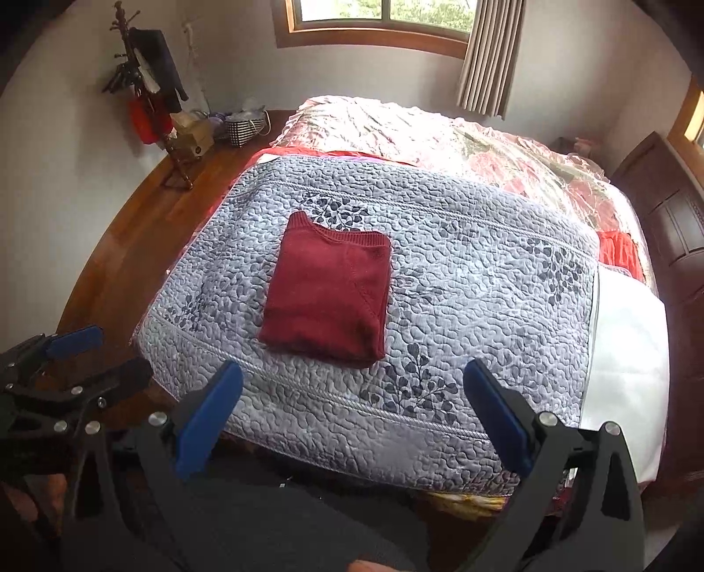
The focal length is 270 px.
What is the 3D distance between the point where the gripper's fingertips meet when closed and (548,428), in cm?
9.2

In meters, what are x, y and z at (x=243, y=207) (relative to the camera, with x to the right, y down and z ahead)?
(-0.340, -0.250, 0.762)

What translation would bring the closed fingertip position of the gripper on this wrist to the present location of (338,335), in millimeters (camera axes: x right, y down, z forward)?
(-29, 47, 349)

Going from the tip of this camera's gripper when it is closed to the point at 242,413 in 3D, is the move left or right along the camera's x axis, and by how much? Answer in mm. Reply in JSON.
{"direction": "left", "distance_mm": 224}

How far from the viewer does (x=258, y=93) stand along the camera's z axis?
1.825 m

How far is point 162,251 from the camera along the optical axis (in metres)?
1.475

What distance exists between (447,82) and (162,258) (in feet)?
7.530

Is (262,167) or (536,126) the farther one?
(536,126)

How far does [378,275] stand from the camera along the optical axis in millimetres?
539

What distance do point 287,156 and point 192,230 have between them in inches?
44.64

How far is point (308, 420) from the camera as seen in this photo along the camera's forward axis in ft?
1.536

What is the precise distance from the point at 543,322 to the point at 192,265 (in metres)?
0.955

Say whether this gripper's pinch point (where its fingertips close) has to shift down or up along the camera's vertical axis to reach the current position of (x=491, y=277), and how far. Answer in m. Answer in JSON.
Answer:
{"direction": "up", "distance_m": 0.062}

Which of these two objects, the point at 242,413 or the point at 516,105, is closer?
the point at 242,413

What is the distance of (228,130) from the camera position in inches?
75.57

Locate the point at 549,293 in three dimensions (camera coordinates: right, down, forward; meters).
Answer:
(0.465, 0.012, 0.521)

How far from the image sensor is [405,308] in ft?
1.777

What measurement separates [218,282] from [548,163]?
5.139 ft

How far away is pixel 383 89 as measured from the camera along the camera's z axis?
5.306 feet

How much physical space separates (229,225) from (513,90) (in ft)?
6.404

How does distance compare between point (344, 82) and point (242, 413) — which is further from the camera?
point (344, 82)

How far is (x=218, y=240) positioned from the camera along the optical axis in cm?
74.7

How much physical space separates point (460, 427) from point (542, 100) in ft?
6.869

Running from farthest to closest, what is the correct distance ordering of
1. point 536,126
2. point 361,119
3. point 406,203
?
point 536,126, point 361,119, point 406,203

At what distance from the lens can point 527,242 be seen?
561 mm

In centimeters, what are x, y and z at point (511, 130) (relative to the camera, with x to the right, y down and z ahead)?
(118.3, -119.5, 152.1)

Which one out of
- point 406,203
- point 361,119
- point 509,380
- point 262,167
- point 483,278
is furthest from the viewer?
point 361,119
